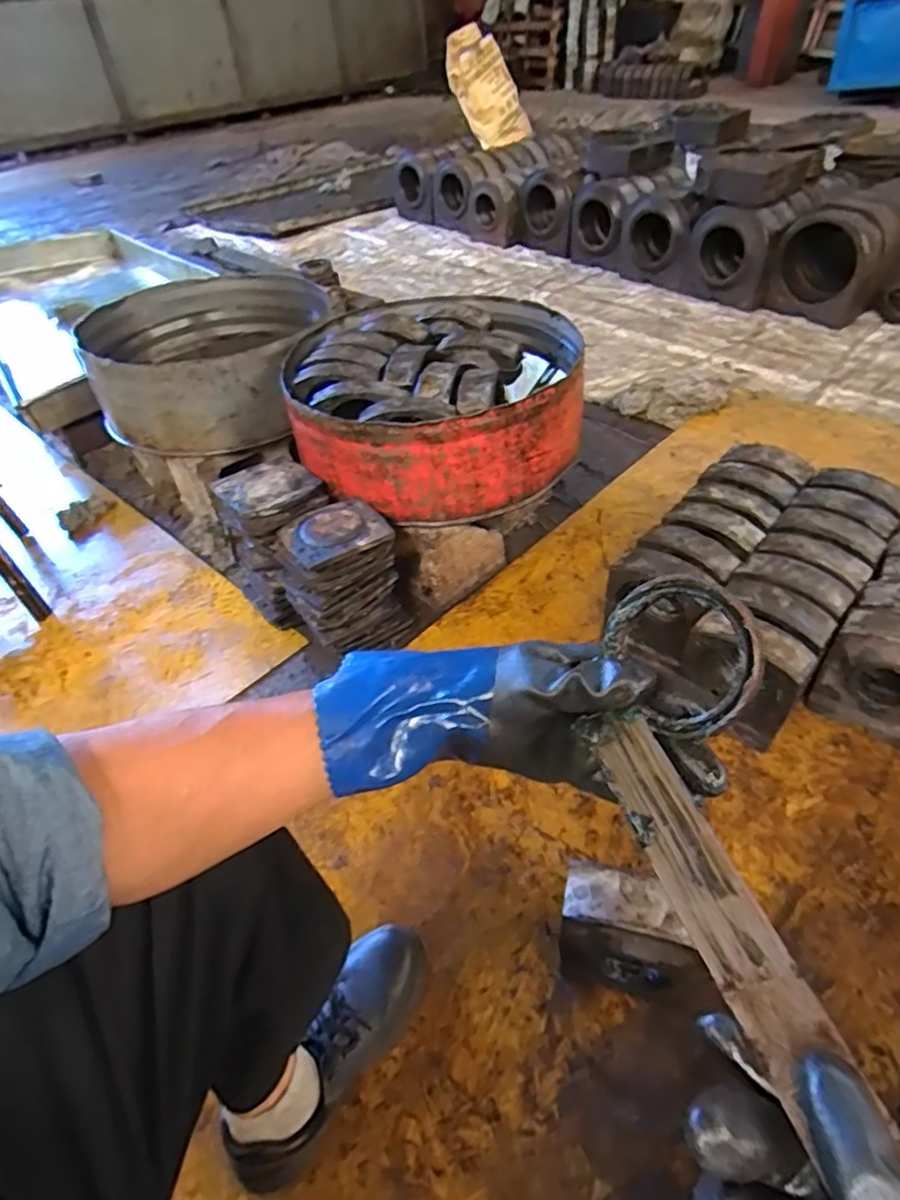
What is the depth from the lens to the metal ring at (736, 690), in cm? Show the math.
Edge pixels: (646, 581), (732, 722)
Real size across the line of sight ≈ 9.3 cm
Size in pixels = sqrt((732 - 646)^2 + (722 - 581)^2) = 165 px
Focal length ≈ 640 px
Depth = focal length * real size / size in pixels = 640 * 9.3 / 165 = 36.1 cm
